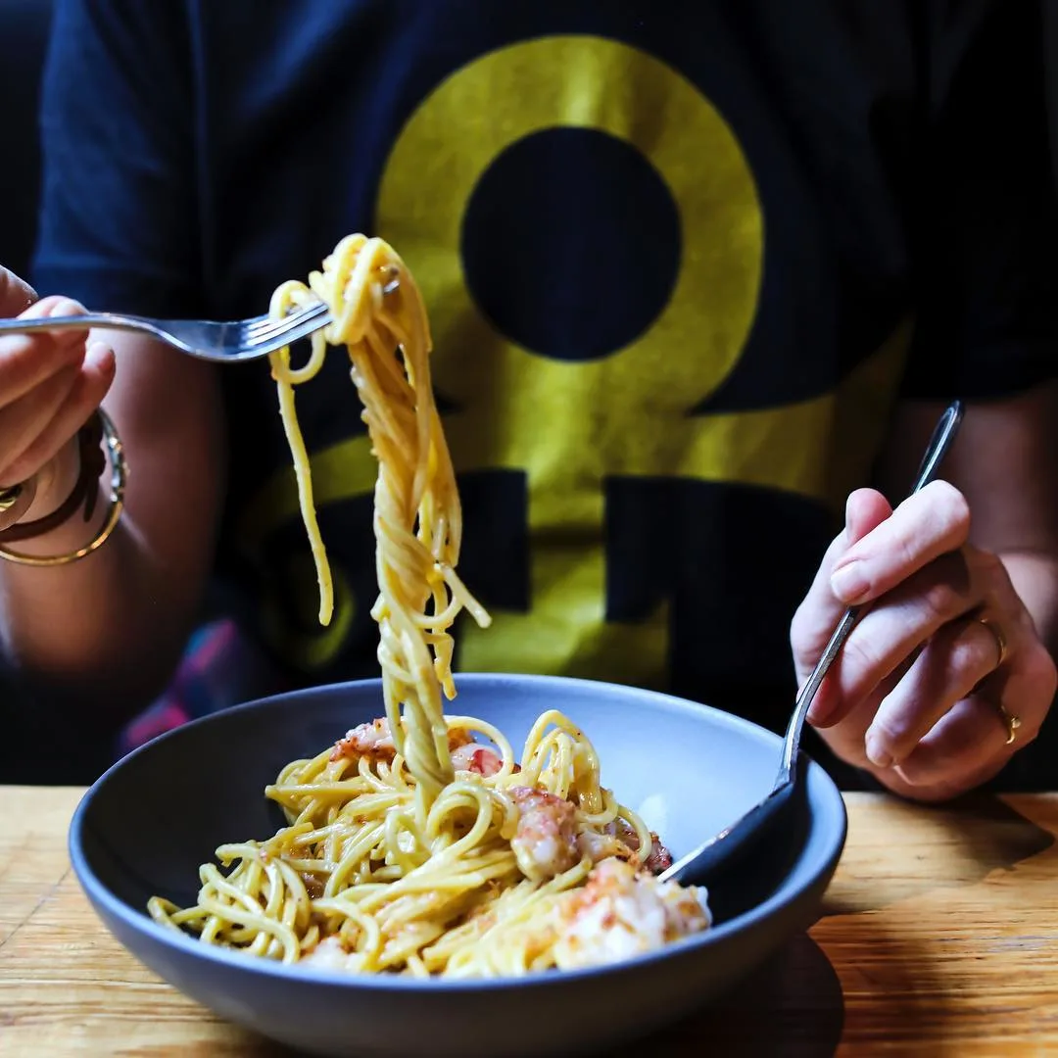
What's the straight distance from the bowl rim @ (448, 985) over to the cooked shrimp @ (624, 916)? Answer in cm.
6.7 cm.

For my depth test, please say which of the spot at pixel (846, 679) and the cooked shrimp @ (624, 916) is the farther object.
The spot at pixel (846, 679).

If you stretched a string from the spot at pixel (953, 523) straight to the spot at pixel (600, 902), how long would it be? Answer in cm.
19.3 cm.

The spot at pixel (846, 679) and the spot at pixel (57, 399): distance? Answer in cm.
28.7 cm.

